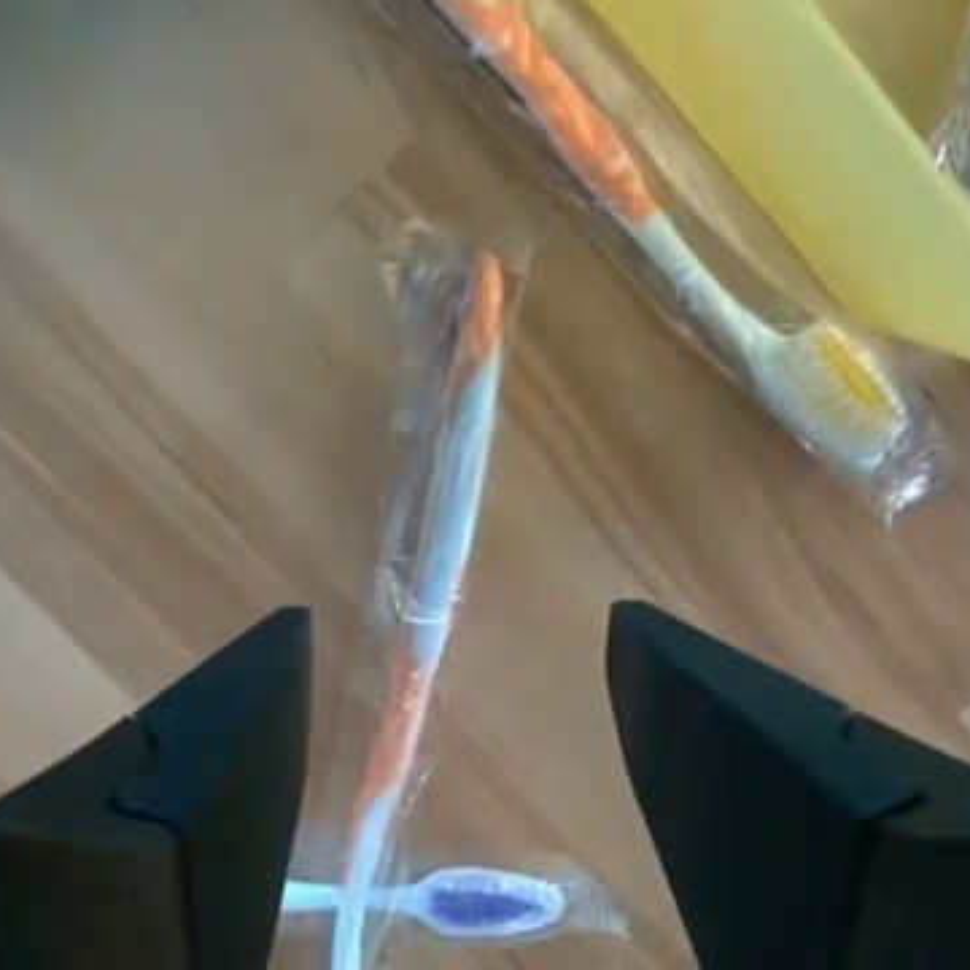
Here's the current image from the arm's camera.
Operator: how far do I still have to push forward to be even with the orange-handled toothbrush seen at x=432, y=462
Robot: 0.069 metres along the approach axis.
